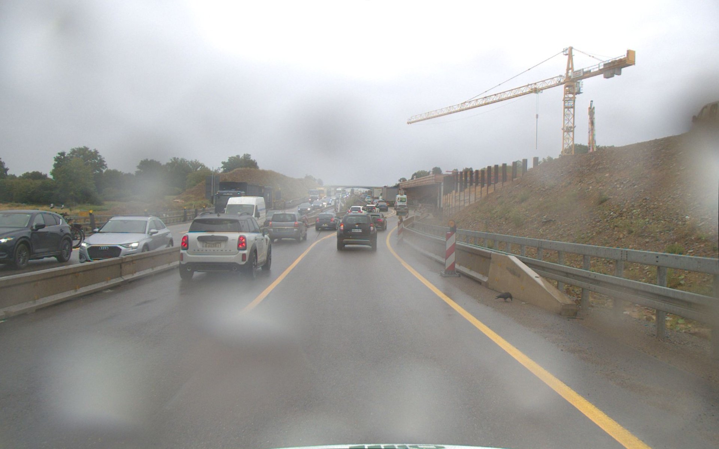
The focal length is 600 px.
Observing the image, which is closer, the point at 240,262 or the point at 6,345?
the point at 6,345

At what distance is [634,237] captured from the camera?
60.9 ft

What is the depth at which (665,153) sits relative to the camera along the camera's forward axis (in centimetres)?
2581

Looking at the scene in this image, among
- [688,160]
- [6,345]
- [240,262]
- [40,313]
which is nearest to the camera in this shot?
[6,345]

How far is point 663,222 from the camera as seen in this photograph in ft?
60.5

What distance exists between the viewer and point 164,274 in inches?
539

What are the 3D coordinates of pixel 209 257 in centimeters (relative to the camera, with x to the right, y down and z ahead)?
(-355, 81, 1377)

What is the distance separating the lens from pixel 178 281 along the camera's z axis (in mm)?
13733

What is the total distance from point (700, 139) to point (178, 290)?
70.1 feet

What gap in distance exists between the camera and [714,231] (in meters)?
15.7

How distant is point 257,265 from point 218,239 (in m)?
1.04

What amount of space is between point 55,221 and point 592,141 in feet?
234

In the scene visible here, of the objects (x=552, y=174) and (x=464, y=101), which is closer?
(x=464, y=101)

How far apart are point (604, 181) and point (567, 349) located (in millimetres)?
22369

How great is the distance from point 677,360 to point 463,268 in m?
9.58

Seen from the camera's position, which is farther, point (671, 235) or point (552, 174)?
point (552, 174)

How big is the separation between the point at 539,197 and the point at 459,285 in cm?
1818

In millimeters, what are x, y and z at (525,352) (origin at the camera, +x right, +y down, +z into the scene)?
(1887, 1484, 7141)

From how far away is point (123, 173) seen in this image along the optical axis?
1764cm

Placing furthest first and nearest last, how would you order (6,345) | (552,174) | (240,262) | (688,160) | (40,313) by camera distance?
1. (552,174)
2. (688,160)
3. (240,262)
4. (40,313)
5. (6,345)

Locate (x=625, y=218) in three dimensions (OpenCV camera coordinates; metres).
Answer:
(9.06, -0.08, 21.03)

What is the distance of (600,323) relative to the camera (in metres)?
9.52

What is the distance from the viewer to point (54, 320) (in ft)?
29.7
